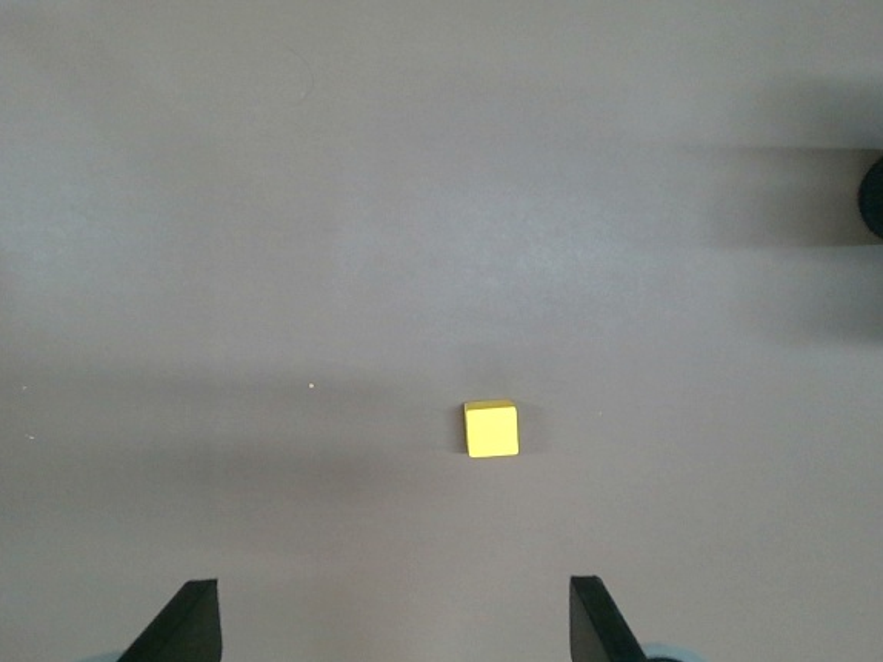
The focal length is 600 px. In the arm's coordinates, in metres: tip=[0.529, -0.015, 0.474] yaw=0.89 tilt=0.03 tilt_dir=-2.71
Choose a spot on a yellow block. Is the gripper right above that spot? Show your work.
Yellow block: pixel (491, 430)
Going straight down, the gripper lands at: (431, 381)
Offset right in the image ≈ 0.061 m
Offset up in the image ≈ -0.045 m
Image right, in the arm's axes = (cos(yaw), sin(yaw)) = (cos(0.89), sin(0.89)) = (0.629, 0.777)
Image up, in the arm's axes = (-sin(yaw), cos(yaw)) = (-0.777, 0.629)
Move = offset right × image right + offset up × image up = 0.061 × (0.629, 0.777) + (-0.045) × (-0.777, 0.629) = (0.073, 0.019) m
Target = tip + move = (0.529, -0.015) + (0.073, 0.019) = (0.602, 0.004) m
Distance to move = √(0.073² + 0.019²) = 0.075 m
Lined up (within 0.02 m)? 0.075 ≥ 0.02, so no
